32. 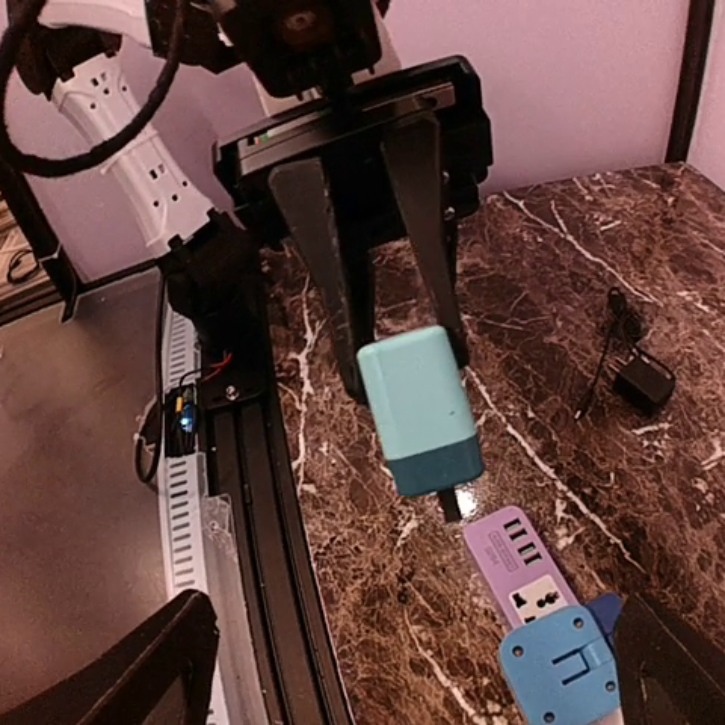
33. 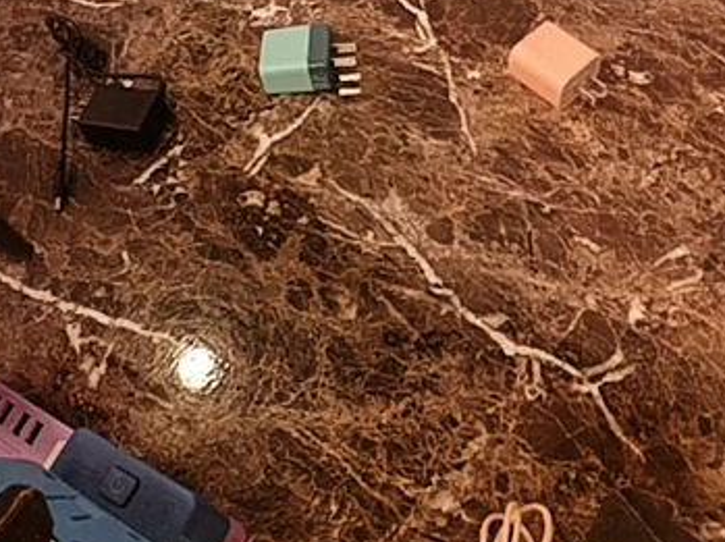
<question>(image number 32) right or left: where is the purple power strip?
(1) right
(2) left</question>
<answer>(1) right</answer>
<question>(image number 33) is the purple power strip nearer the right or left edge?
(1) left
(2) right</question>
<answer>(1) left</answer>
